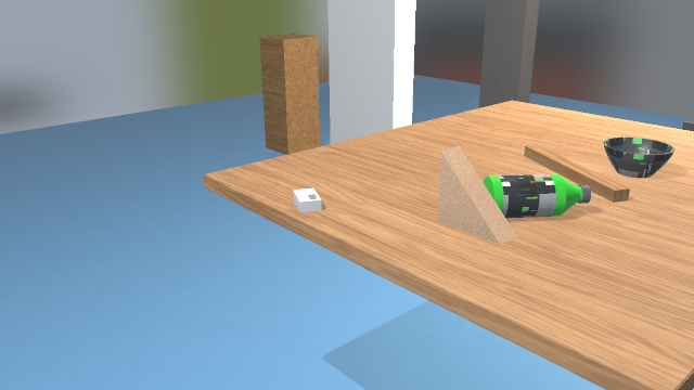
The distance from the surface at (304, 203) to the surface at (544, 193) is 39.1 cm.
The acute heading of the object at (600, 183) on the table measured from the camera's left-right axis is 75 degrees.
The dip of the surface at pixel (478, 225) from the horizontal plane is 90 degrees.
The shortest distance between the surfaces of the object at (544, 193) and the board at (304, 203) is 27.1 cm.
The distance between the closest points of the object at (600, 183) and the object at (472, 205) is 24.7 cm.
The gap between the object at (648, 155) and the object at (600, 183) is 6.1 cm.
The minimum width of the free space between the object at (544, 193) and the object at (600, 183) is 7.9 cm.
